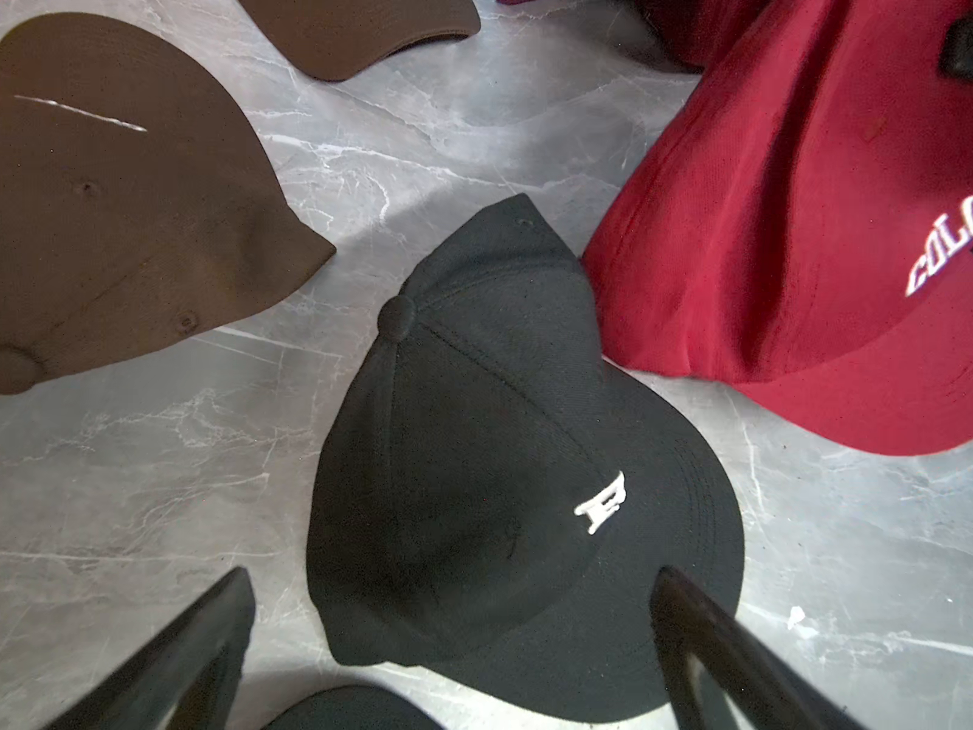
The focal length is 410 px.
Would shifting the gripper to the right, as the camera sees it, shrink its sideways misalignment with the red COLORADO cap @ (787, 275)?
A. yes
B. no
Answer:
A
If the arm on the image's left takes whichever of the two is further left, which does it take, the black cap @ (515, 482) or the red COLORADO cap @ (787, 275)?
A. the black cap
B. the red COLORADO cap
Answer:
A
If the image were displayed upside down on a monitor, which of the red COLORADO cap @ (787, 275) or the black cap @ (515, 482) would a viewer see further down the screen?
A. the black cap
B. the red COLORADO cap
Answer:
B
